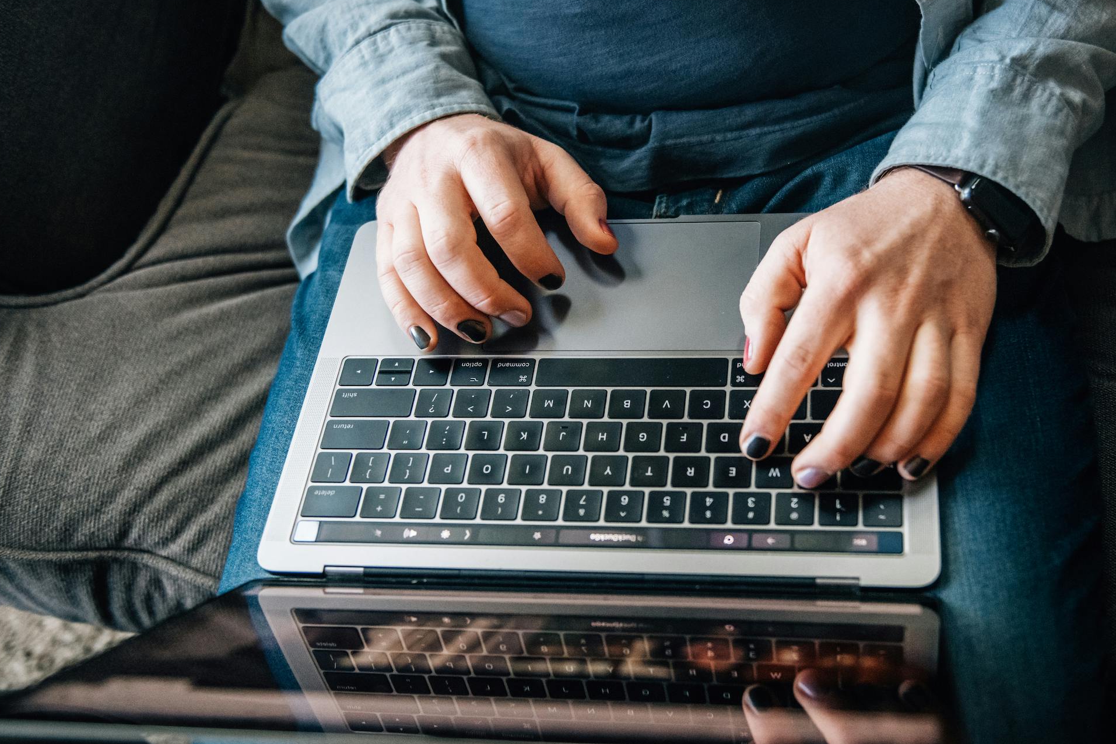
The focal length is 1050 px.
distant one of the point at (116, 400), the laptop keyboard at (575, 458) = the point at (116, 400)
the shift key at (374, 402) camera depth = 53.1 centimetres
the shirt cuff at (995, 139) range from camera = 50.9 centimetres
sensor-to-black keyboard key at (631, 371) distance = 51.6 centimetres
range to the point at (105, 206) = 71.2 centimetres
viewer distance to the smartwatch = 50.3 centimetres
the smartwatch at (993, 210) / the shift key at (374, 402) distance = 32.0 centimetres
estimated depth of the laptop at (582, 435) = 50.2 centimetres
